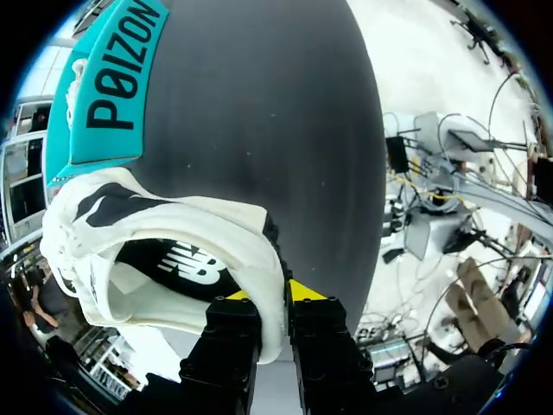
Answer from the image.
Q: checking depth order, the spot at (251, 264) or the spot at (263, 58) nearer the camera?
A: The spot at (251, 264) is closer.
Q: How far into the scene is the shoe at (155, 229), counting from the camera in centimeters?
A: It's roughly 7.6 cm from the lens.
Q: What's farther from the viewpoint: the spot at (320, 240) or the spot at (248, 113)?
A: The spot at (320, 240) is further.
